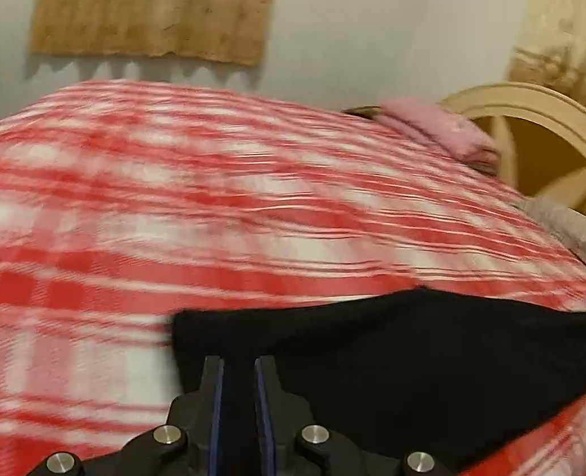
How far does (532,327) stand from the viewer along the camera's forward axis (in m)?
0.36

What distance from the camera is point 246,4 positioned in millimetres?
1874

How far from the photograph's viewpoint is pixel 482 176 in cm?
130.4

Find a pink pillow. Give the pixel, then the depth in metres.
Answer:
(439,129), 1.410 metres

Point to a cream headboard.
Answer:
(542, 134)

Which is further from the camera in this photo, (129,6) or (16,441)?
(129,6)

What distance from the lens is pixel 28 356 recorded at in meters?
0.14

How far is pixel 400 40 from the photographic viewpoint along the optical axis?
7.563 ft

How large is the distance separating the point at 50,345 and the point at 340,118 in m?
1.45

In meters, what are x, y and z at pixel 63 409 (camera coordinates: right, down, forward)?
(-0.113, 0.085, 0.130)

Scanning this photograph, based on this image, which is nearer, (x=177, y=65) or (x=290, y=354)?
(x=290, y=354)

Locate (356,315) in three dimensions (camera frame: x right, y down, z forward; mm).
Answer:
(51, 59, 266)

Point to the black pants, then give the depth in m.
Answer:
[430, 367], 0.250 m

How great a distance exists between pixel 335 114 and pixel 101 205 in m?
1.37

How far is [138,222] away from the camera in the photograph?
1.026 ft

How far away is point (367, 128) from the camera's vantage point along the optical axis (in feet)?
4.61

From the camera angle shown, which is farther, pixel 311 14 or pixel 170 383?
pixel 311 14

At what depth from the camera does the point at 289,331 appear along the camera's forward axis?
23.2cm

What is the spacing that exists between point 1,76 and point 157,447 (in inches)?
104.61

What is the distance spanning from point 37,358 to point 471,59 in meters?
2.30
